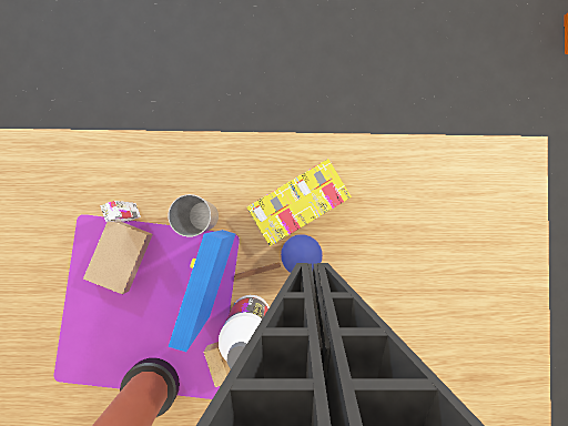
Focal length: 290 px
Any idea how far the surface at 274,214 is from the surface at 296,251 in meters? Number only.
0.071
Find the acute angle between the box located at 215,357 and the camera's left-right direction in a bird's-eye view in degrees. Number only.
72
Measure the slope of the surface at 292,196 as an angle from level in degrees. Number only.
0
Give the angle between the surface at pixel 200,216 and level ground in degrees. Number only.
0
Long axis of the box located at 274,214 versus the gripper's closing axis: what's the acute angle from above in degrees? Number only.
31
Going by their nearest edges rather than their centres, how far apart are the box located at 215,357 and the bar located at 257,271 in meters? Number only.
0.106
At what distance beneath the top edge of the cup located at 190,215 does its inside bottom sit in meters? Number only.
0.082
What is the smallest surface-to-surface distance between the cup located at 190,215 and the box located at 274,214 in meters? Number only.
0.049
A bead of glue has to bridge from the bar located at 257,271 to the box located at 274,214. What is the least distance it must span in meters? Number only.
0.033
